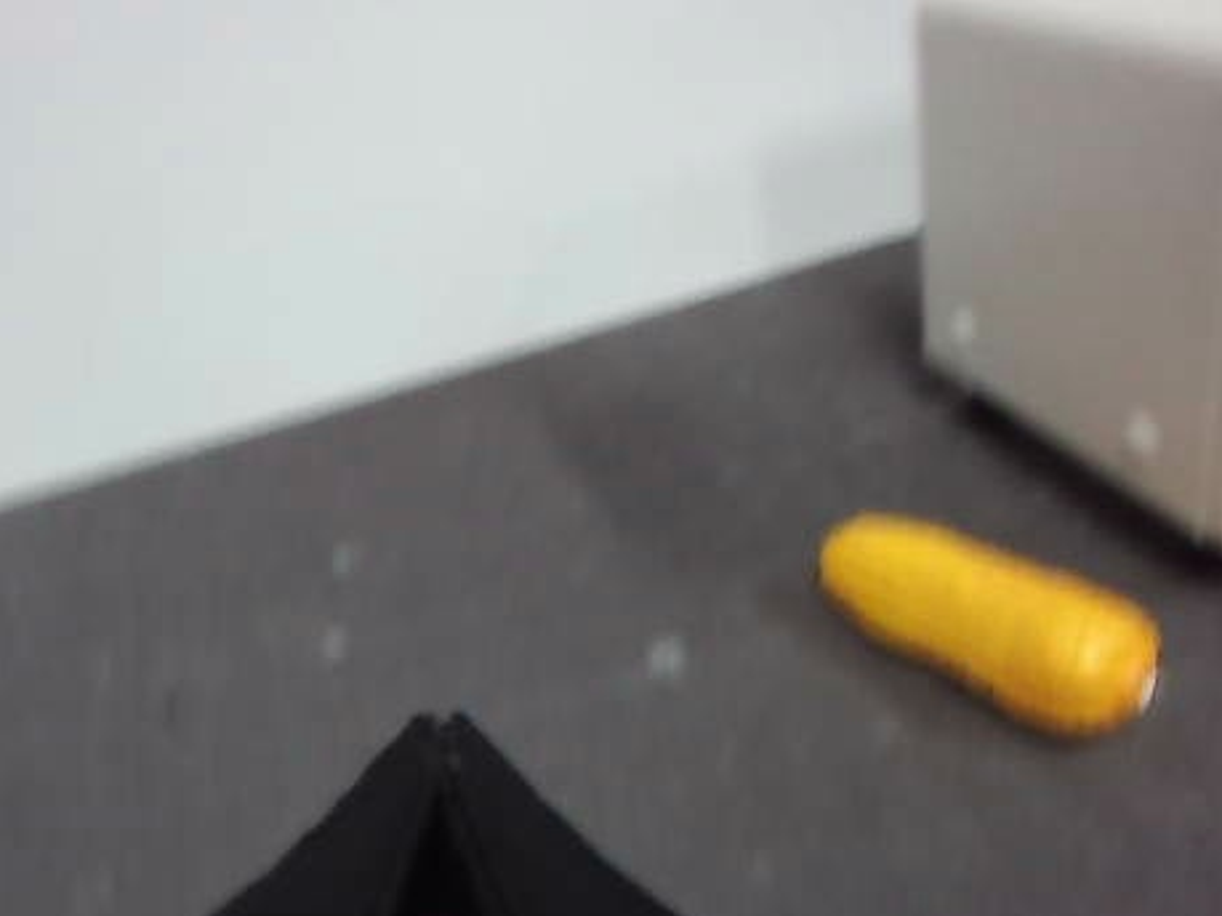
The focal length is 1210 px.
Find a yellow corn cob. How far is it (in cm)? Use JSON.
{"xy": [1060, 648], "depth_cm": 38.6}
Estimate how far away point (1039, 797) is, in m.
0.382
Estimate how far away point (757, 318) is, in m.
0.745
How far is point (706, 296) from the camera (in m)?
0.792
